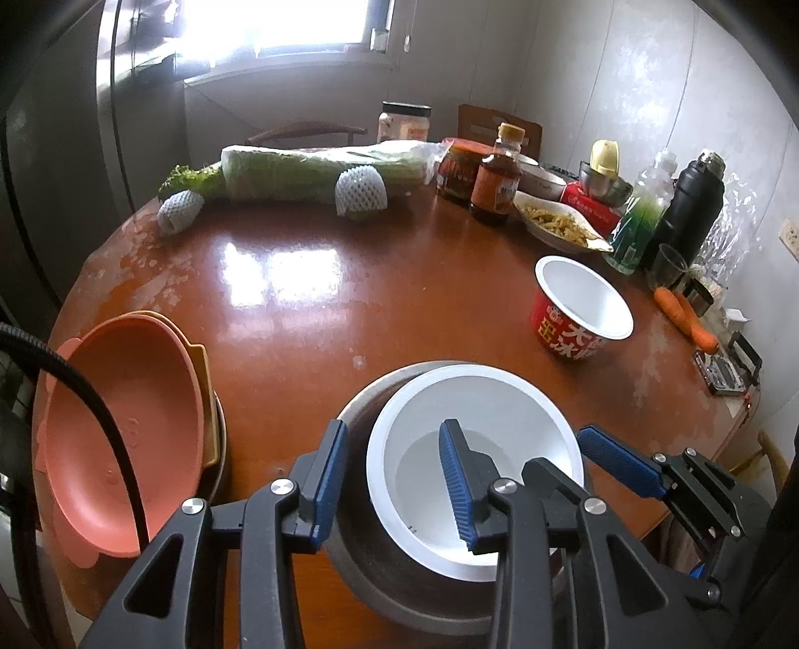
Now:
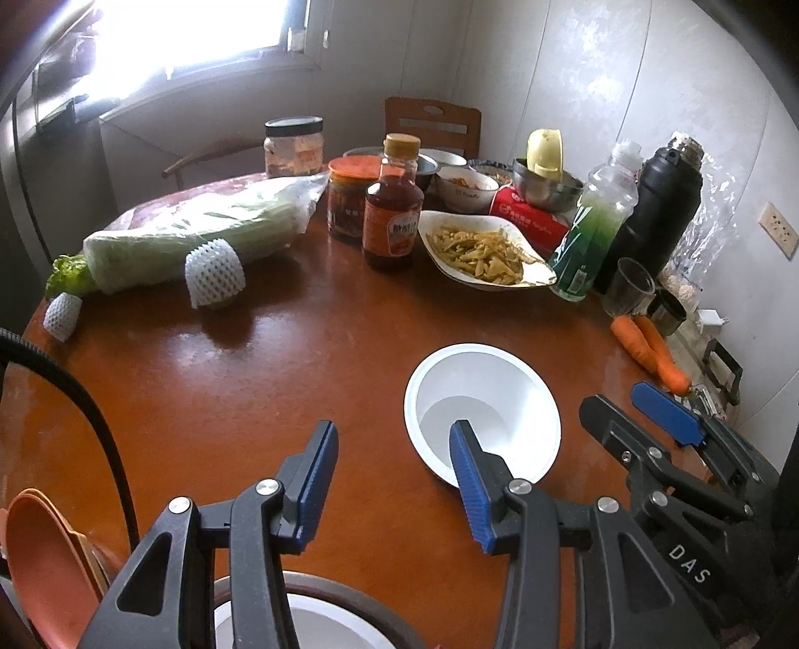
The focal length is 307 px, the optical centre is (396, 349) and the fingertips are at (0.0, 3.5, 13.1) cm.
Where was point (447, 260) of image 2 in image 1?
[535, 223]
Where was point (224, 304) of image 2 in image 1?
[367, 217]
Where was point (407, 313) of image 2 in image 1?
[502, 257]
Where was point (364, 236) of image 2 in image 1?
[473, 195]
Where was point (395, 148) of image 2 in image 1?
[507, 132]
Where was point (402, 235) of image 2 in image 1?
[506, 197]
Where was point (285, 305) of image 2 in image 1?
[405, 236]
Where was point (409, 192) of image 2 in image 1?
[514, 167]
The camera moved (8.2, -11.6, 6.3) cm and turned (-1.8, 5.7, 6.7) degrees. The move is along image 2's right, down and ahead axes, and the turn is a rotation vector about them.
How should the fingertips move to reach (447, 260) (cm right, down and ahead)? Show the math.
Same point in image 1: (535, 223)
Lens distortion: too large to triangulate
Depth by eye ≈ 35.0 cm
Right of the camera ≈ 6.0 cm
Down from the camera ≈ -10.5 cm
From the fingertips = (right, down, depth) - fingertips = (6.0, -10.5, 35.0) - (0.0, 3.5, 13.1) = (6.0, -14.0, 21.9) cm
Between the fingers? no
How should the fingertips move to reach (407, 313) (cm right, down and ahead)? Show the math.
Same point in image 1: (502, 257)
Lens distortion: too large to triangulate
Depth by eye ≈ 30.8 cm
Right of the camera = (x - centre x) * depth / focal length = (407 - 396) * 30.8 / 307 = 1.1 cm
Down from the camera = (y - centre y) * depth / focal length = (313 - 349) * 30.8 / 307 = -3.6 cm
From the fingertips = (right, down, depth) - fingertips = (1.1, -3.6, 30.8) - (0.0, 3.5, 13.1) = (1.1, -7.1, 17.7) cm
Between the fingers? no
